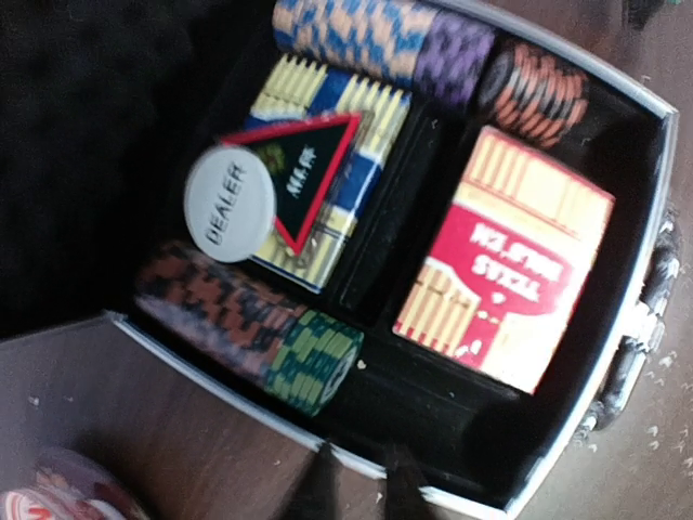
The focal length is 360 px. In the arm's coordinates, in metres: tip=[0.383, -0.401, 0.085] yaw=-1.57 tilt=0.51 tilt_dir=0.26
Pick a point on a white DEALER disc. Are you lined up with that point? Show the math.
White DEALER disc: at (230, 203)
Where the gripper would land: (379, 400)
Error right in the image ~ -0.057 m
Error up in the image ~ 0.083 m
Image right, in the arm's axes = (cos(yaw), sin(yaw)) = (cos(-1.57), sin(-1.57)) = (0.001, -1.000)
Image up, in the arm's axes = (-sin(yaw), cos(yaw)) = (1.000, 0.001)
Move = error right * image right + error up * image up = -0.057 * (0.001, -1.000) + 0.083 * (1.000, 0.001) = (0.083, 0.057) m
New position = tip + move = (0.383, -0.401) + (0.083, 0.057) = (0.466, -0.344) m
Length of the move = sqrt(0.083**2 + 0.057**2) = 0.101 m
Lined up (within 0.02 m)? 0.101 >= 0.02, so no
